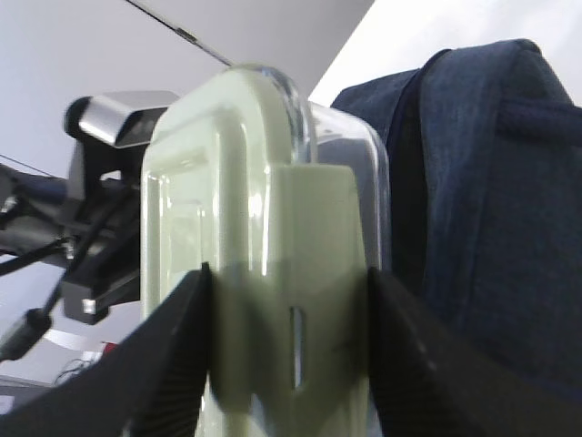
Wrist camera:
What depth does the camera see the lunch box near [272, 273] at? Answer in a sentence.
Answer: The lunch box near [272, 273] lies at roughly 3.7 inches from the camera.
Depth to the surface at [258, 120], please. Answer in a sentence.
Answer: From the lens, the surface at [258, 120] is about 4.1 inches away.
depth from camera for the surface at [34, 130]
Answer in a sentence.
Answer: The range from the camera to the surface at [34, 130] is 39.8 inches.
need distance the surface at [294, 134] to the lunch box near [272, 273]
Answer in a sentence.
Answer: The vector from the surface at [294, 134] to the lunch box near [272, 273] has a length of 1.3 inches.
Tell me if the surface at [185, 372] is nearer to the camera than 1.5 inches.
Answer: no
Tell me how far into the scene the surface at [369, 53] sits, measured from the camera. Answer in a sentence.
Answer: The range from the camera to the surface at [369, 53] is 26.3 inches.
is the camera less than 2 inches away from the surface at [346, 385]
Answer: no
